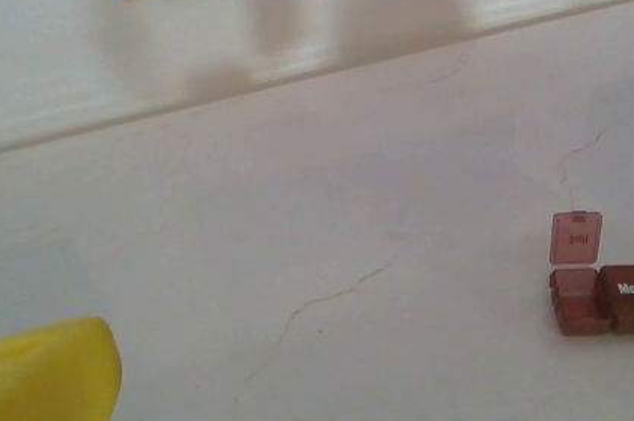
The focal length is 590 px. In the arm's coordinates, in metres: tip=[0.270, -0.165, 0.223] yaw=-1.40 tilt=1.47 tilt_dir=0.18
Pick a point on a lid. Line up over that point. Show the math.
Lid: pixel (576, 230)
Spot straight below the gripper: below the image
Gap right in the image ≈ 0.088 m
Gap up in the image ≈ 0.198 m
Image right, in the arm's axes = (cos(yaw), sin(yaw)) = (cos(-1.40), sin(-1.40)) = (0.170, -0.985)
Image up, in the arm's axes = (-sin(yaw), cos(yaw)) = (0.985, 0.170)
Move = gap right * image right + gap up * image up = 0.088 * (0.170, -0.985) + 0.198 * (0.985, 0.170) = (0.210, -0.053) m
New position = tip + move = (0.270, -0.165) + (0.210, -0.053) = (0.480, -0.218) m
Distance to move = sqrt(0.210^2 + (-0.053)^2) = 0.217 m
Lined up already (within 0.02 m)? 0.217 >= 0.02, so no
